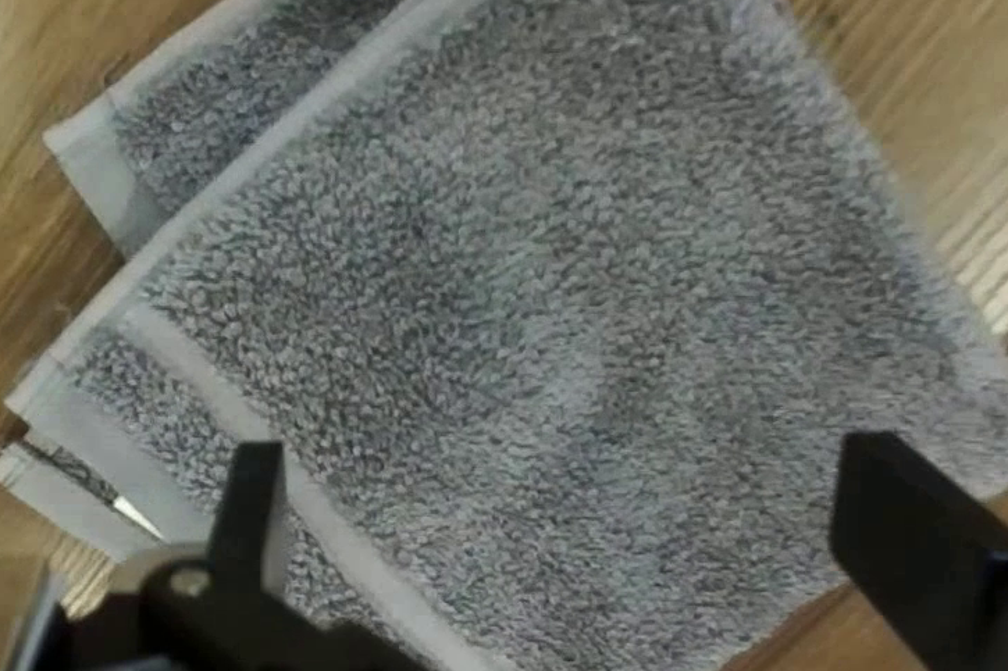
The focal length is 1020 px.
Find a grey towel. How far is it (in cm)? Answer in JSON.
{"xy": [551, 281], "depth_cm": 22.4}
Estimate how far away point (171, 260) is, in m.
0.217
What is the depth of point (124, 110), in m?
0.212
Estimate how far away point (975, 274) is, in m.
0.233
